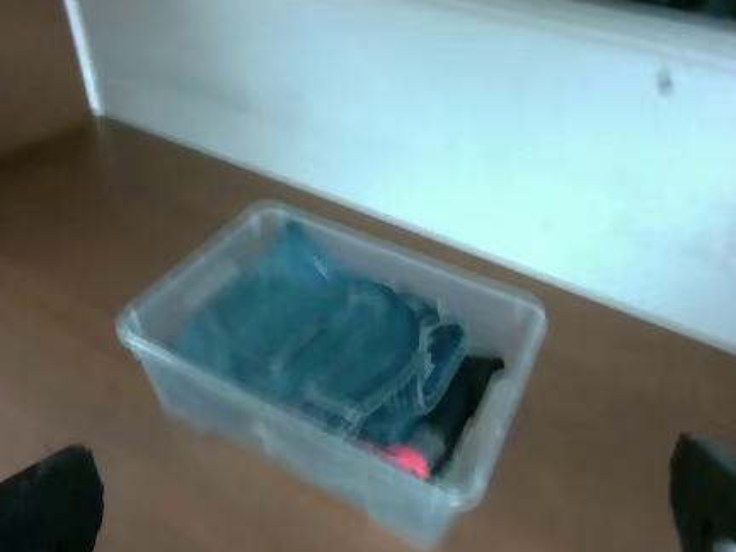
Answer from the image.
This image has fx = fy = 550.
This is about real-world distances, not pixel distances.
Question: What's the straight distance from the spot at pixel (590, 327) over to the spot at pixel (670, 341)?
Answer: 0.115 m

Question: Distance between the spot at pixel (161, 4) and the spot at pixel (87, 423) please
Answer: 0.735 m

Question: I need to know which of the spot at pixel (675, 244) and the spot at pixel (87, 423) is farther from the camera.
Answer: The spot at pixel (675, 244)

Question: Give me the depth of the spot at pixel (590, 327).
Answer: 0.814 m

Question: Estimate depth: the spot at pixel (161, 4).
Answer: 0.965 m

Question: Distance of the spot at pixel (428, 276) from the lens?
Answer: 0.676 m

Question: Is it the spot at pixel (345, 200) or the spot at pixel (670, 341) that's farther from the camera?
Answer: The spot at pixel (345, 200)

